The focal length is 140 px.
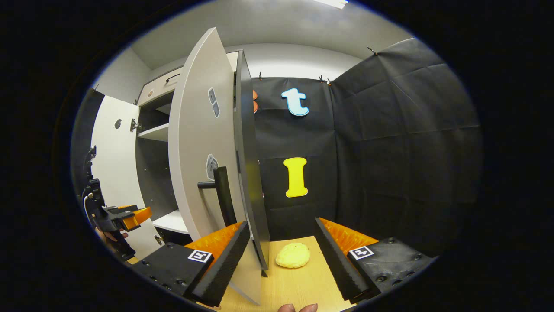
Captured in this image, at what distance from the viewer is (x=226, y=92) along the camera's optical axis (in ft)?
0.953

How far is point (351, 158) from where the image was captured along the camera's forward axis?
89.4 centimetres

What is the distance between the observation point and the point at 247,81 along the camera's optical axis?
0.478 meters

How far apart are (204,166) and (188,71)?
15.2 centimetres

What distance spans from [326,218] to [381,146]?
0.793 metres

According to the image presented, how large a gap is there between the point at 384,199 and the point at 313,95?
3.387 ft

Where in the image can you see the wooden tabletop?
(298, 286)

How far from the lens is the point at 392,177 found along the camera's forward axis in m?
0.557

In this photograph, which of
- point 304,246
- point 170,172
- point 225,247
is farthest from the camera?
point 304,246

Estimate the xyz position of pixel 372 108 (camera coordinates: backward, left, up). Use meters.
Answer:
(-0.654, -0.576, 0.356)

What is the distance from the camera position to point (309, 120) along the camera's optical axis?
3.341 feet

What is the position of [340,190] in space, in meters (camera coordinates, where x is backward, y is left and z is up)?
(-0.999, -0.500, -0.287)

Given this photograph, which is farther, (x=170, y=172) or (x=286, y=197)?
(x=286, y=197)

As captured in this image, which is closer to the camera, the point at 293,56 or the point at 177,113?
the point at 177,113

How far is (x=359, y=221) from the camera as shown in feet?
2.583

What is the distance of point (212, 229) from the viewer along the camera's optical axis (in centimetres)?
15.6

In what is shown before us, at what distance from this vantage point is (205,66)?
0.525 feet

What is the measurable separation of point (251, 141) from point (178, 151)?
37.4cm
